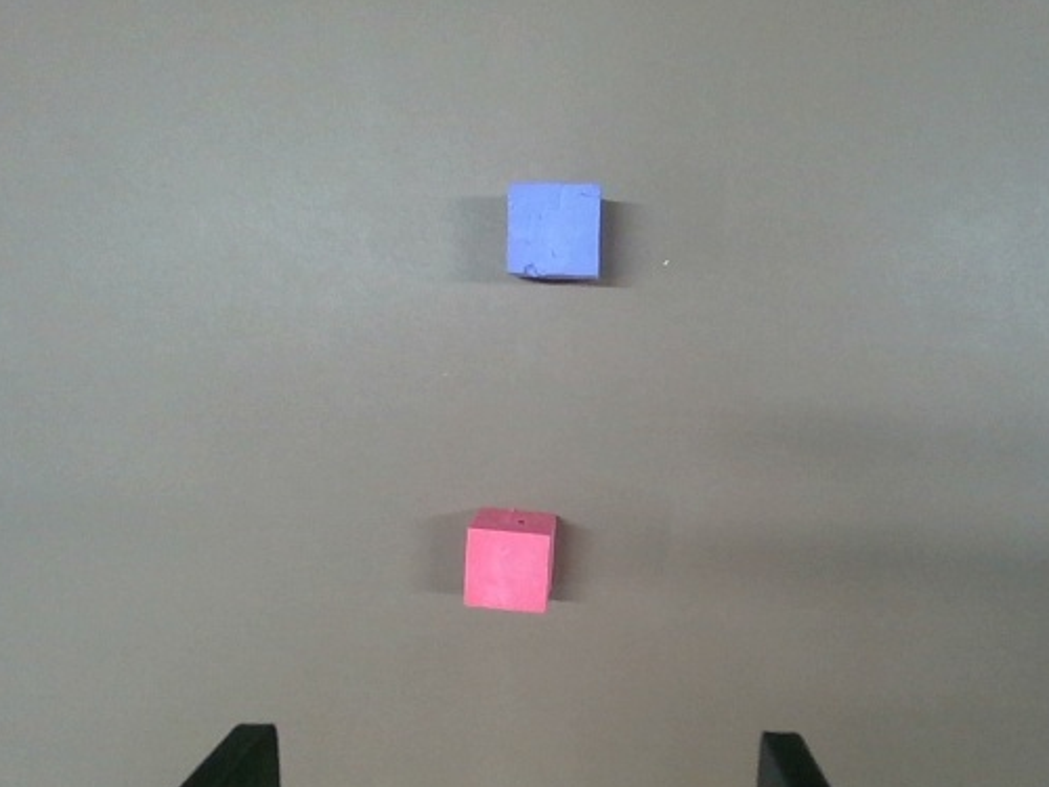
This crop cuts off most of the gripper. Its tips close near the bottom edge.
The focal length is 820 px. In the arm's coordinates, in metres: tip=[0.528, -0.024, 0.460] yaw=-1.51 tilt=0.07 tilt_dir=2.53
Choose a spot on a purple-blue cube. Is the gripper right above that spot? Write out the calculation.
Purple-blue cube: pixel (552, 215)
Where the gripper would land: (585, 464)
Gap right in the picture ≈ -0.016 m
Gap up in the picture ≈ 0.175 m
Picture right, in the arm's axes = (cos(yaw), sin(yaw)) = (cos(-1.51), sin(-1.51)) = (0.061, -0.998)
Picture up, in the arm's axes = (-sin(yaw), cos(yaw)) = (0.998, 0.061)
Move = gap right * picture right + gap up * picture up = -0.016 * (0.061, -0.998) + 0.175 * (0.998, 0.061) = (0.174, 0.027) m
Target = tip + move = (0.528, -0.024) + (0.174, 0.027) = (0.702, 0.003) m
Length of the move = sqrt(0.174^2 + 0.027^2) = 0.176 m
Lined up (within 0.02 m)? 0.176 >= 0.02, so no
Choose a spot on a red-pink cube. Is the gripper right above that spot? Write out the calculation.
Red-pink cube: pixel (510, 544)
Where the gripper would land: (585, 464)
Gap right in the picture ≈ -0.052 m
Gap up in the picture ≈ -0.049 m
Picture right, in the arm's axes = (cos(yaw), sin(yaw)) = (cos(-1.51), sin(-1.51)) = (0.061, -0.998)
Picture up, in the arm's axes = (-sin(yaw), cos(yaw)) = (0.998, 0.061)
Move = gap right * picture right + gap up * picture up = -0.052 * (0.061, -0.998) + (-0.049) * (0.998, 0.061) = (-0.052, 0.049) m
Target = tip + move = (0.528, -0.024) + (-0.052, 0.049) = (0.476, 0.025) m
Length of the move = sqrt((-0.052)^2 + 0.049^2) = 0.071 m
Lined up (within 0.02 m)? 0.071 >= 0.02, so no
